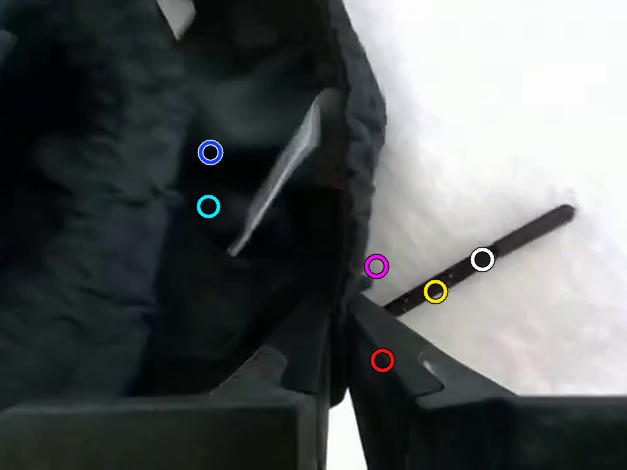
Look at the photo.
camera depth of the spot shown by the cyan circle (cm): 16.8
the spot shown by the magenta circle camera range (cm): 16.0
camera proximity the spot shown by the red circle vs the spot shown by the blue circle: spot shown by the red circle
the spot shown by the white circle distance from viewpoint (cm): 14.9
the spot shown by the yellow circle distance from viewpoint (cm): 15.2
